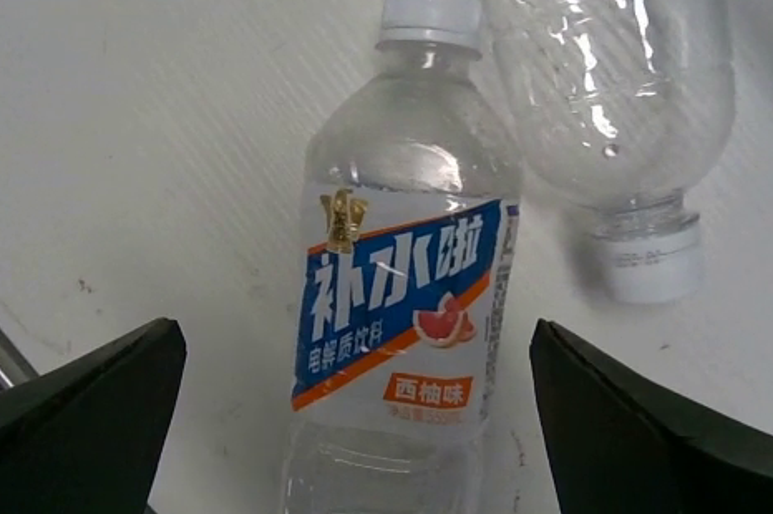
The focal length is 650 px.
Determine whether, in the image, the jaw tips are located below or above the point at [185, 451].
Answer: above
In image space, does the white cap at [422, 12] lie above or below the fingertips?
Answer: above
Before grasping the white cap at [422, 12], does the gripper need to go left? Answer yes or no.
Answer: no
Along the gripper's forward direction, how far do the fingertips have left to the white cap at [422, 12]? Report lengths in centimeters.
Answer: 8.9 cm
